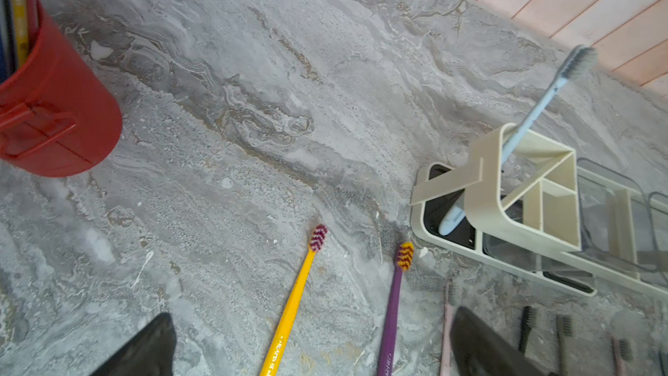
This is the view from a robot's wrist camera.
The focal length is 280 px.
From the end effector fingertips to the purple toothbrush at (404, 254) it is 20.3 cm.
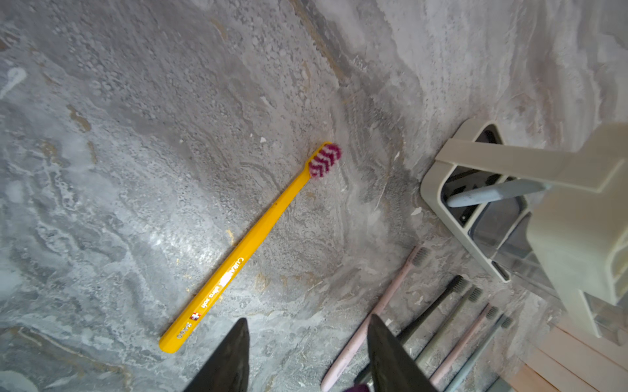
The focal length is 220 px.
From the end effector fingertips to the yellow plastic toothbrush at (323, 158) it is 8.9 cm.
